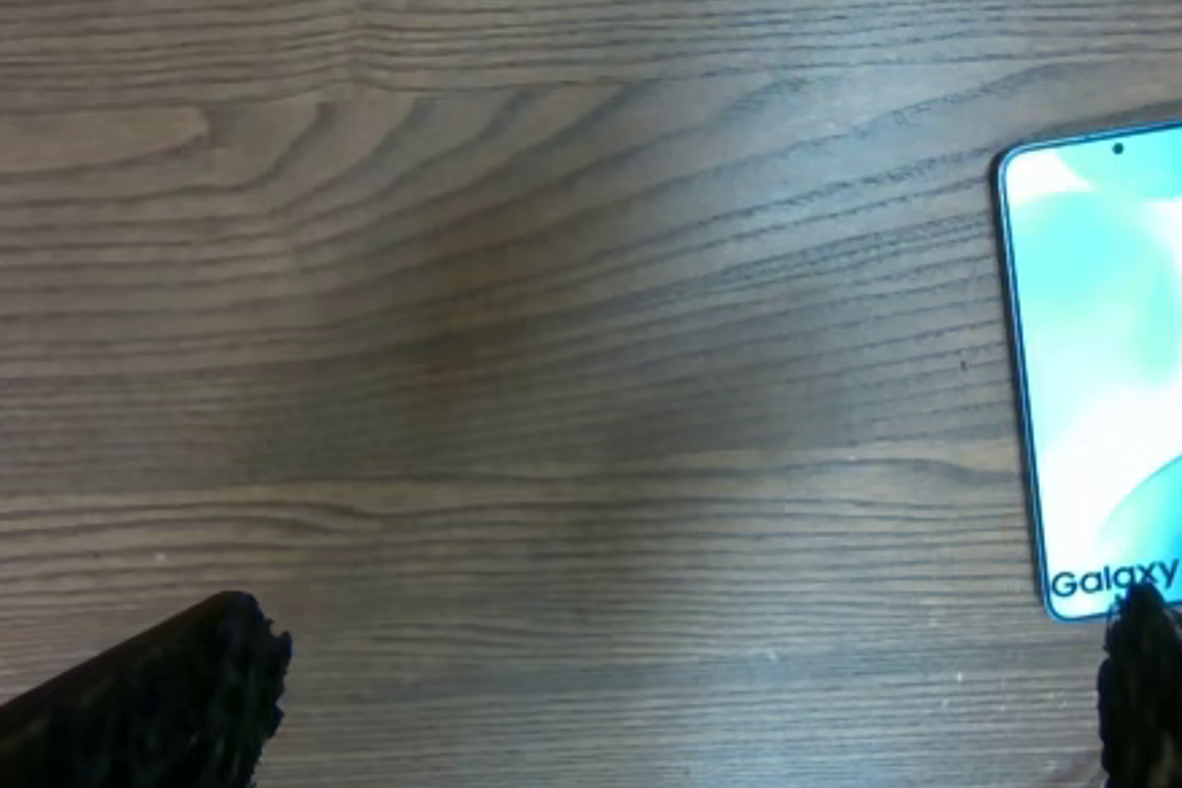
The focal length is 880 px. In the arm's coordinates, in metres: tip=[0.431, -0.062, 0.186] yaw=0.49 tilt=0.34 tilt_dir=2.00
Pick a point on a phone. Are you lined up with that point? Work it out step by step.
Phone: pixel (1121, 201)
Spot straight below the gripper: (685, 370)
Gap right in the image ≈ 0.136 m
Gap up in the image ≈ 0.057 m
Image right, in the arm's axes = (cos(yaw), sin(yaw)) = (cos(0.49), sin(0.49)) = (0.882, 0.471)
Image up, in the arm's axes = (-sin(yaw), cos(yaw)) = (-0.471, 0.882)
Move = gap right × image right + gap up × image up = 0.136 × (0.882, 0.471) + 0.057 × (-0.471, 0.882) = (0.093, 0.114) m
New position = tip + move = (0.431, -0.062) + (0.093, 0.114) = (0.524, 0.052) m
Distance to move = √(0.093² + 0.114²) = 0.147 m
Lined up (within 0.02 m)? 0.147 ≥ 0.02, so no
